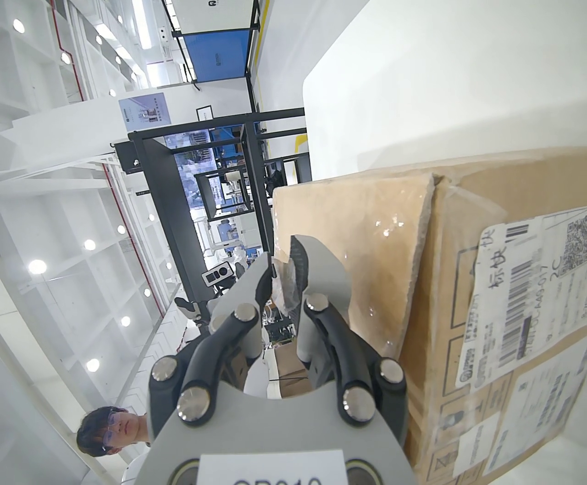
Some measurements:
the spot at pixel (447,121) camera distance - 21.5 centimeters
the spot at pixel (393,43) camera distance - 25.0 centimeters
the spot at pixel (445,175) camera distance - 6.4 centimeters
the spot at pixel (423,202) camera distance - 6.8 centimeters
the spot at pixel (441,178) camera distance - 6.4 centimeters
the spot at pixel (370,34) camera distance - 28.4 centimeters
